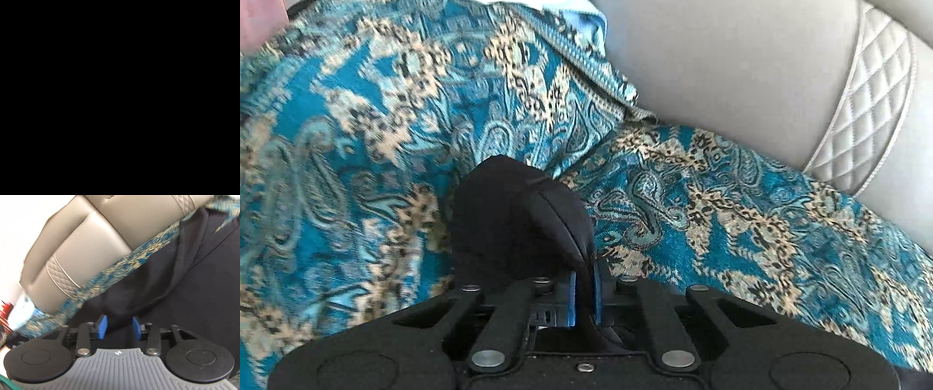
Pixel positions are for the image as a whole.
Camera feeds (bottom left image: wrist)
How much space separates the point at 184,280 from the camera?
0.175 m

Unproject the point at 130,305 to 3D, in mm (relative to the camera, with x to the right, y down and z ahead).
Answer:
(19, 23, 208)

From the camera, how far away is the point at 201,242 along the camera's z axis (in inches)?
7.28

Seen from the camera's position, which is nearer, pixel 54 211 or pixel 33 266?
pixel 54 211

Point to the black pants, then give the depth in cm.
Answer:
(191, 283), 16.5 cm

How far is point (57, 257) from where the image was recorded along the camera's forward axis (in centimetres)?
47.5

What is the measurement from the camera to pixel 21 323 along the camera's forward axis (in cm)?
52.7

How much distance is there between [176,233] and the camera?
10.85 inches

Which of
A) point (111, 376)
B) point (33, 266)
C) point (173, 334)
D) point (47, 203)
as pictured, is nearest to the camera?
point (111, 376)

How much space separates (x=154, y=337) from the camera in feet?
0.238

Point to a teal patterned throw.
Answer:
(120, 262)

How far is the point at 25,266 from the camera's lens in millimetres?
516

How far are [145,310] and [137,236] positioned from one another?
357mm

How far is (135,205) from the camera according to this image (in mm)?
371

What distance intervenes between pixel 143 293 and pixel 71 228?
467 mm

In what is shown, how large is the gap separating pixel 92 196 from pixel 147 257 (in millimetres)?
408

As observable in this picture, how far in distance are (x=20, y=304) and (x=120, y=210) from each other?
3.072ft

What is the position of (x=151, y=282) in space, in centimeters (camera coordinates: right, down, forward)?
(5.8, -1.8, 21.0)

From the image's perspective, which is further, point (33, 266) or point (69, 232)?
point (33, 266)
